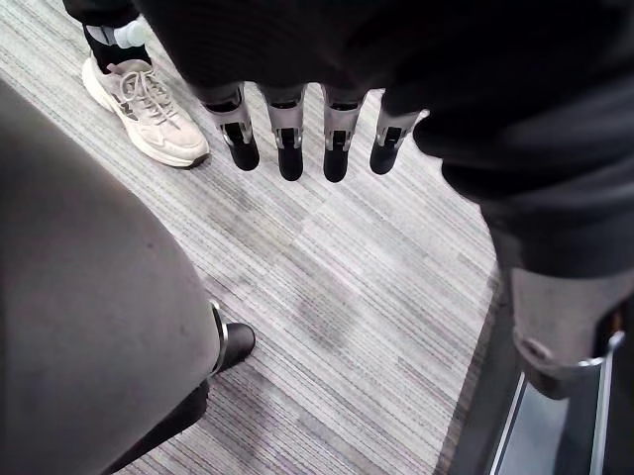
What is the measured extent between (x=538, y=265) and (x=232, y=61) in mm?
90

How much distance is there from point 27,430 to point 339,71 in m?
0.111

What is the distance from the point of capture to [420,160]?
0.785 metres

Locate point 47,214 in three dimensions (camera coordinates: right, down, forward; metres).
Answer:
(-0.075, -0.009, 0.081)

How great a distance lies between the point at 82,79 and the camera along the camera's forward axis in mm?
565

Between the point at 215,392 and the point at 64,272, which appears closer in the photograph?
the point at 64,272

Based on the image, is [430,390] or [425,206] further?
[425,206]

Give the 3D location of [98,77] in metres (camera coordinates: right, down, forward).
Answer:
(-0.396, -0.294, 0.522)

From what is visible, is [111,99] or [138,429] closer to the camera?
[138,429]

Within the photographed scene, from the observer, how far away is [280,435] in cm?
48.1

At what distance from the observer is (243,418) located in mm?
475

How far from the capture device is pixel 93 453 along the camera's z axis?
3.34 inches

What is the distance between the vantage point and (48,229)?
0.079 metres

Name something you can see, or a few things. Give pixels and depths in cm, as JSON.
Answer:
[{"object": "grey striped carpet", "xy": [376, 298], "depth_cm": 61.6}]

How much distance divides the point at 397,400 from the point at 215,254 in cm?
42.9

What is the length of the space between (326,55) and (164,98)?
59.7cm

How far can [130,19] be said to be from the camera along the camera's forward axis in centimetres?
44.4

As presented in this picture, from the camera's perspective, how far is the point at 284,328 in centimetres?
54.2
